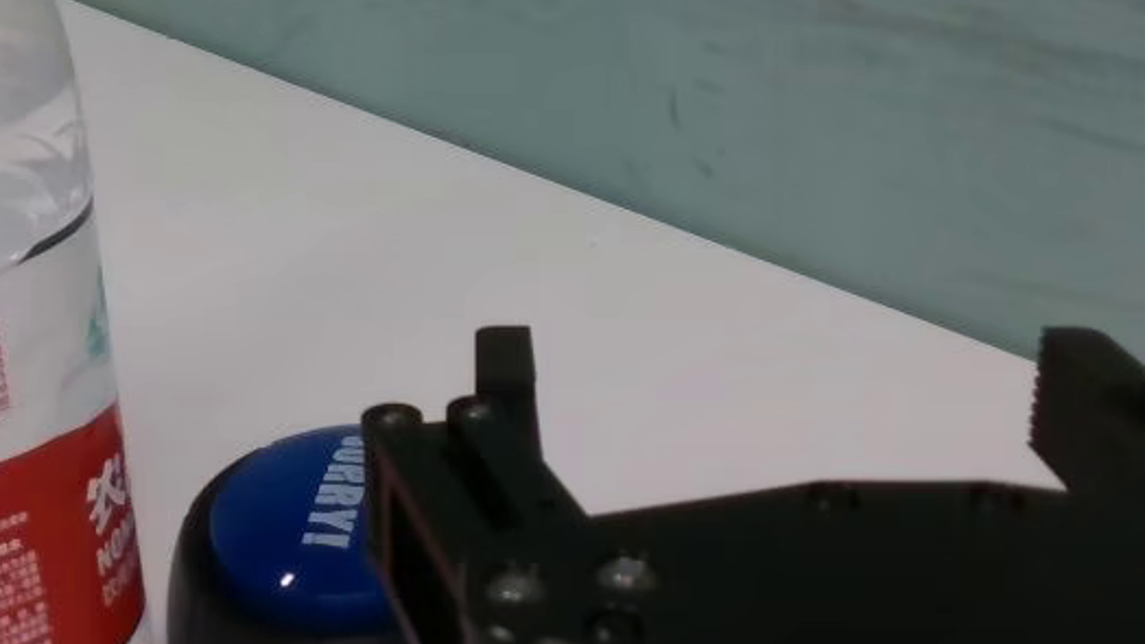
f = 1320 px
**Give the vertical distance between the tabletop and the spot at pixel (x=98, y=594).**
2.2 inches

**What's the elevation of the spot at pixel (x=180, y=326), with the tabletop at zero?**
0.0 inches

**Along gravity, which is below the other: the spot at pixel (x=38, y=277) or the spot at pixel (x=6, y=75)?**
the spot at pixel (x=38, y=277)

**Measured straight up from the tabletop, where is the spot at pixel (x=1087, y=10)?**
4.5 inches

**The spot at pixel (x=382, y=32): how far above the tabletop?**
1.6 inches

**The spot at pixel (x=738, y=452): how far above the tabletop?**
0.0 inches

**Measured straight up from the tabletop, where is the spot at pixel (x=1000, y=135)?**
2.8 inches

